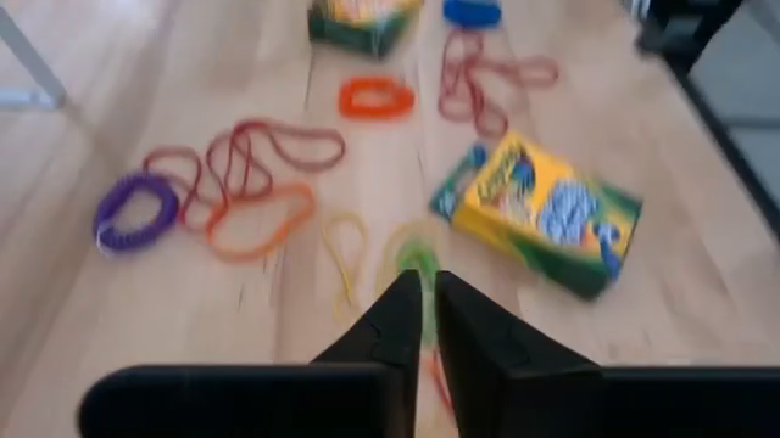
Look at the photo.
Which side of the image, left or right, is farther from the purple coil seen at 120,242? Right
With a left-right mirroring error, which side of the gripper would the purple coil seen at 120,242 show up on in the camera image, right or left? Right
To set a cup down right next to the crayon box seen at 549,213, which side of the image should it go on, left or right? Right
